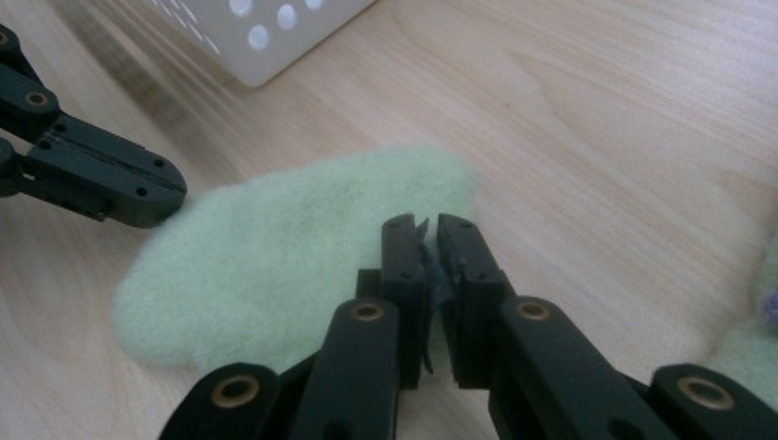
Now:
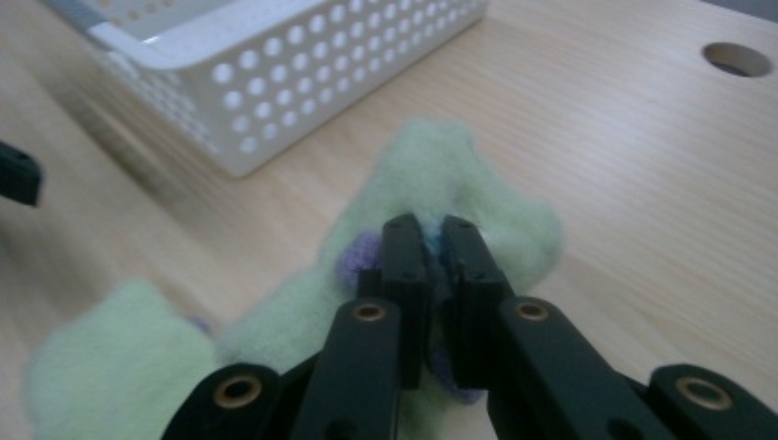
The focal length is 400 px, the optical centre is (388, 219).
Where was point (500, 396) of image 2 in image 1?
on the gripper
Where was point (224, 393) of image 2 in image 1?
on the gripper
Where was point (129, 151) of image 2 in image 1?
[129, 64]
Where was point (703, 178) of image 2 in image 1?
out of view
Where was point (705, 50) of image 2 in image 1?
out of view
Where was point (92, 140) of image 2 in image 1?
[91, 54]
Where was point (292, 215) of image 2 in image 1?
[322, 134]
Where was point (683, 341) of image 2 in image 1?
out of view
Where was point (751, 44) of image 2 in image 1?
out of view
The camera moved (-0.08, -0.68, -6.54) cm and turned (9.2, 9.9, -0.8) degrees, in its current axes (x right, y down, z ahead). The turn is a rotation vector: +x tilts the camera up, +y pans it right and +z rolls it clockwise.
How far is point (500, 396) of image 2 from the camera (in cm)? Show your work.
Match in image 1: it moves with the camera, so can't triangulate
Estimated depth ≈ 7.0 cm
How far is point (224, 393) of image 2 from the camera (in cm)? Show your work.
Match in image 1: it moves with the camera, so can't triangulate
Estimated depth ≈ 5.6 cm
